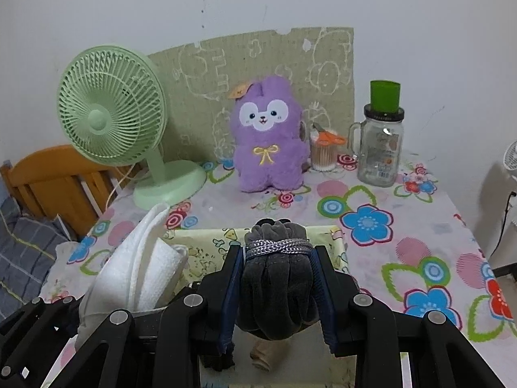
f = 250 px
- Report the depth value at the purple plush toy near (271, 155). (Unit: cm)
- Approximately 42.6 cm
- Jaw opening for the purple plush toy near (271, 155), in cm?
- Approximately 11.9 cm
